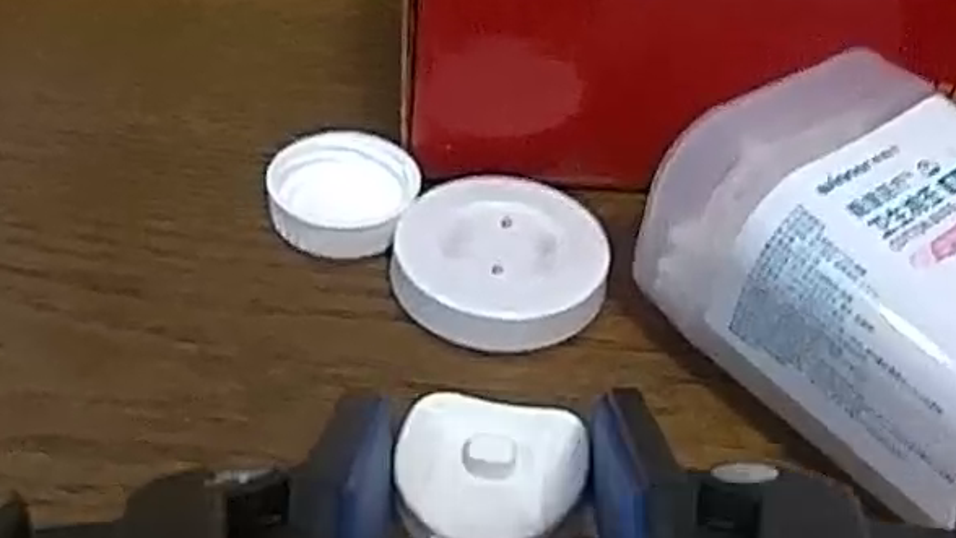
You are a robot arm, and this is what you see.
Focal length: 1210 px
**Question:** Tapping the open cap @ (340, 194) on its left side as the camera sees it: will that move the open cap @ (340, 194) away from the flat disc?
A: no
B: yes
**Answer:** A

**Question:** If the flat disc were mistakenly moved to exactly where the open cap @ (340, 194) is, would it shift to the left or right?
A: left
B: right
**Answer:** A

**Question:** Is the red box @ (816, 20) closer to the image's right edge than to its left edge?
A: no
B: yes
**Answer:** B

